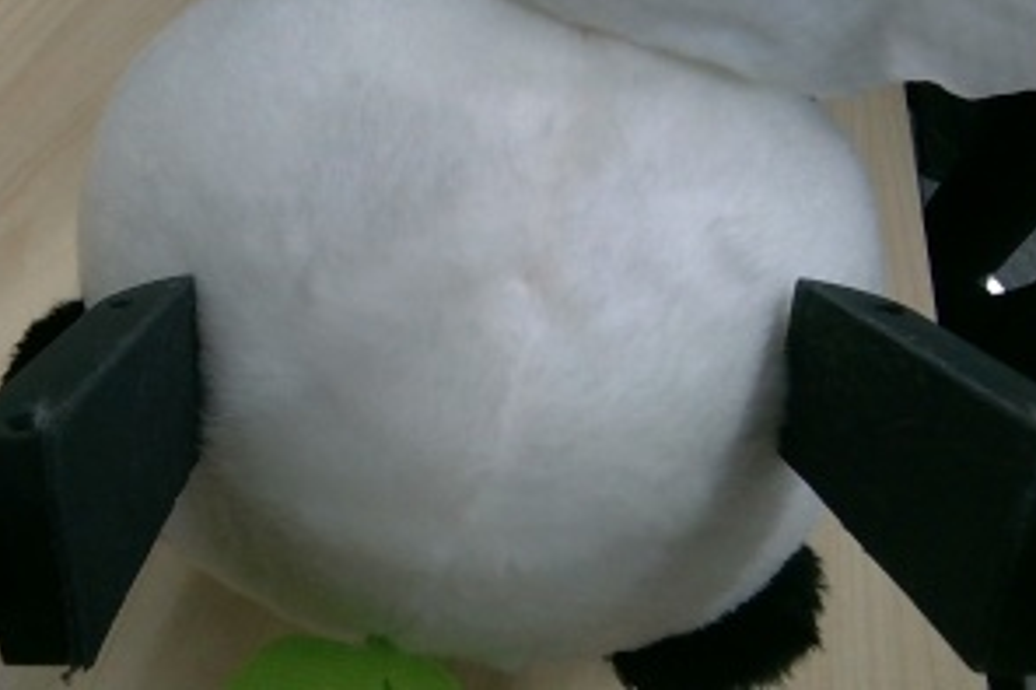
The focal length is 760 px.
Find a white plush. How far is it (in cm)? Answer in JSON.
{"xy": [491, 211], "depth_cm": 8.1}
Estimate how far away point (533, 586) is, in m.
0.083
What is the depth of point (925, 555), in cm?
7.0
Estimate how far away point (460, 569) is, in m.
0.083
